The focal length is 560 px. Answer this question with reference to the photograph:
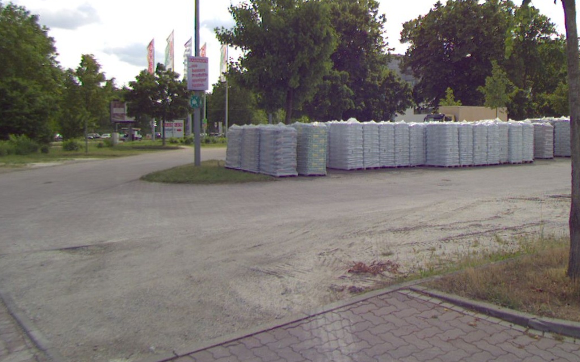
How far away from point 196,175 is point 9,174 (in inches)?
333

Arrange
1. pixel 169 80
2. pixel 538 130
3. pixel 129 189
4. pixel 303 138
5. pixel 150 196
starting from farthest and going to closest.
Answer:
1. pixel 169 80
2. pixel 538 130
3. pixel 303 138
4. pixel 129 189
5. pixel 150 196

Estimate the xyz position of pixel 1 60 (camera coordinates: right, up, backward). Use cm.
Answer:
(-2617, 1074, -5319)

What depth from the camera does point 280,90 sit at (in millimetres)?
21776

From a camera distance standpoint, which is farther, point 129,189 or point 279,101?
point 279,101

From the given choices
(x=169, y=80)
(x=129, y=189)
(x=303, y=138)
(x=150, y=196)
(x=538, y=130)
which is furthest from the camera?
(x=169, y=80)

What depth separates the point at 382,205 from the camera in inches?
450

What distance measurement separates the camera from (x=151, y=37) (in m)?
65.7

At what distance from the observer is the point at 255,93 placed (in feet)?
72.5

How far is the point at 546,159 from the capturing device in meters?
26.6

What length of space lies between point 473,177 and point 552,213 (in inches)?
358

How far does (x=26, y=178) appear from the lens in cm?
2001

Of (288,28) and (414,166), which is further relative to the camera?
(414,166)

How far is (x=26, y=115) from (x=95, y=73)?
793 cm

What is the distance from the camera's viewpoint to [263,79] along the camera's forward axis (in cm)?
2144

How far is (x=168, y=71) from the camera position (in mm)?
51180

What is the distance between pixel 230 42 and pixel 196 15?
190cm

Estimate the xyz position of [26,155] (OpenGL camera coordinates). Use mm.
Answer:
(-14692, 1462, -33217)

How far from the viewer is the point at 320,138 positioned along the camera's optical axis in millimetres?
18622

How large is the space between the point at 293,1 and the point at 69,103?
66.6ft

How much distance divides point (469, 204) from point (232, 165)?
11.0 meters

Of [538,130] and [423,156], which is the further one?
[538,130]

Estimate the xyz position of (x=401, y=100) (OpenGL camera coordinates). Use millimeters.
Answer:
(14493, 10013, -71452)
